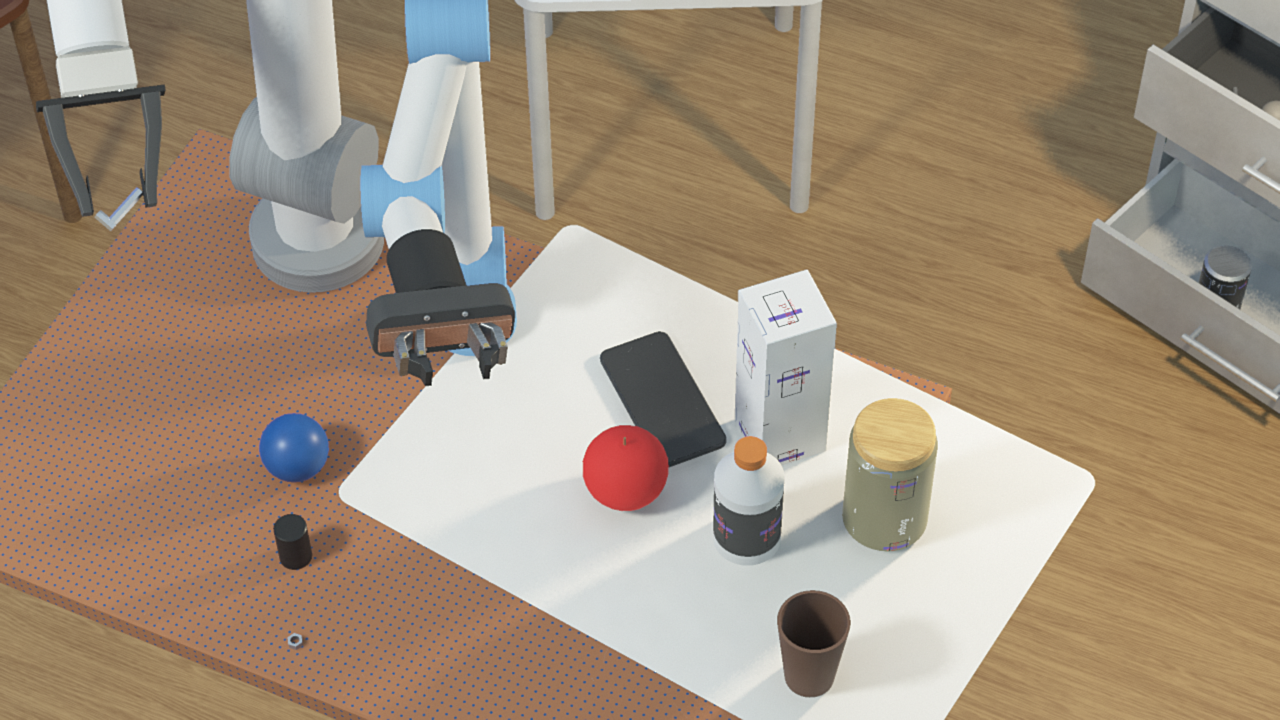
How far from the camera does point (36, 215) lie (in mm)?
3907

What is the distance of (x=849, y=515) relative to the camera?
2466mm

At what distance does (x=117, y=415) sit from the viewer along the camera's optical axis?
8.490 feet

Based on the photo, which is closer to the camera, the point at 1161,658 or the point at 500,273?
the point at 500,273

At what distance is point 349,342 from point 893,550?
59.4cm

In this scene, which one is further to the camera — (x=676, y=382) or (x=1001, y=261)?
(x=1001, y=261)

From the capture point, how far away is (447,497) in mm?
2523

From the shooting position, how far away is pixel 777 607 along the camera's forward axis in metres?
2.443

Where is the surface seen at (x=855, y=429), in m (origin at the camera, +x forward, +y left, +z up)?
(2.390, -0.197, -0.064)

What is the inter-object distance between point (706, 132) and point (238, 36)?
76.8 cm

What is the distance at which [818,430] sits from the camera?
2519 mm

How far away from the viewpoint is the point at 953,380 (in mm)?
3701

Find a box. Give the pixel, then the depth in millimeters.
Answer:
[785,366], 2417 millimeters

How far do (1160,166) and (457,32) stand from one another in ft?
5.666

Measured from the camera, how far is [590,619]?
7.995 feet

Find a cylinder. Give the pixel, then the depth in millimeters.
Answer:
(292, 541), 2435 millimeters

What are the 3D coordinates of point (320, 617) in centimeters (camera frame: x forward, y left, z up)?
(244.1, 29.9, -24.1)

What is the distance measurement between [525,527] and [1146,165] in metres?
1.753
